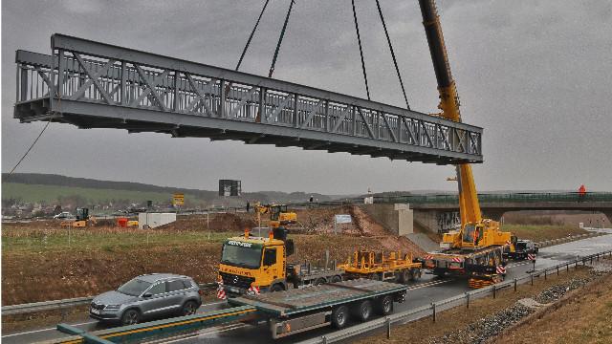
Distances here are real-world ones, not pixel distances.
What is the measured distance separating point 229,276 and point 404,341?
6961mm

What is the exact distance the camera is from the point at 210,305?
63.1ft

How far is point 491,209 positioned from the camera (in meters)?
50.7

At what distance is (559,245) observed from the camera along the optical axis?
57.6 metres

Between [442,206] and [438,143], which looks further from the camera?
[442,206]

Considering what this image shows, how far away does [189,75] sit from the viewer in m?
16.4

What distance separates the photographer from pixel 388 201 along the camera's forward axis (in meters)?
58.5

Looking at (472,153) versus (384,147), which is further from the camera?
(472,153)

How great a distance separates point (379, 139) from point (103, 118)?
13747 millimetres

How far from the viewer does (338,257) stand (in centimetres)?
3697

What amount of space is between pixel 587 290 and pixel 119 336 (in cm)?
2189

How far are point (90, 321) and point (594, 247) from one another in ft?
179

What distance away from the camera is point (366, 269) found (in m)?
22.7

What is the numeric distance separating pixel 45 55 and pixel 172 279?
8.35 meters

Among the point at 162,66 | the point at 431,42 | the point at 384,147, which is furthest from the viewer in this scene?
the point at 431,42

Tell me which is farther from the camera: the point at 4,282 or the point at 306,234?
the point at 306,234

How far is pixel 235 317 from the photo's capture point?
13172 mm

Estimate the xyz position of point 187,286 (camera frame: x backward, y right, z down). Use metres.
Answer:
(-16.75, -4.25, 4.12)

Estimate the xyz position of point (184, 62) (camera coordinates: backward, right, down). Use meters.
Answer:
(-16.09, -4.22, -3.79)

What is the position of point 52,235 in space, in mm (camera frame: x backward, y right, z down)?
(-34156, -18652, 4672)

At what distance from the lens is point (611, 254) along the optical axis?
41.7 metres

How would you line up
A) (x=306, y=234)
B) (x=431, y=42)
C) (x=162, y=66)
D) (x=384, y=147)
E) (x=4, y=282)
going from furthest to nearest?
(x=306, y=234), (x=431, y=42), (x=384, y=147), (x=4, y=282), (x=162, y=66)

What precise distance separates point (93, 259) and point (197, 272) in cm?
540
